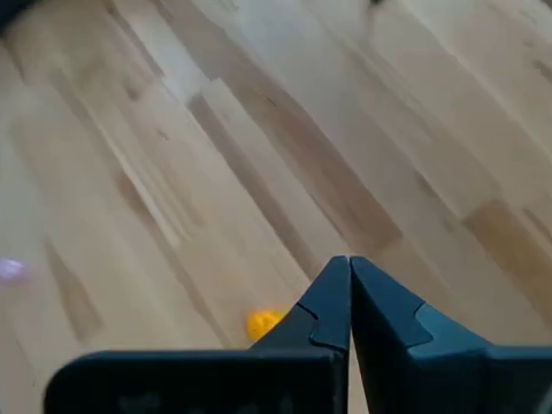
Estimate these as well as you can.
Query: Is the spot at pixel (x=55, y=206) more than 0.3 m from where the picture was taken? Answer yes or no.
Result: yes
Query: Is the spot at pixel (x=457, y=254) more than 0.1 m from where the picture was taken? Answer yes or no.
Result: yes
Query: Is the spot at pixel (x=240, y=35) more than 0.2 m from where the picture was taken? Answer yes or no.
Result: yes
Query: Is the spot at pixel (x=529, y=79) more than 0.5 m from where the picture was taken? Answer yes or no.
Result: no
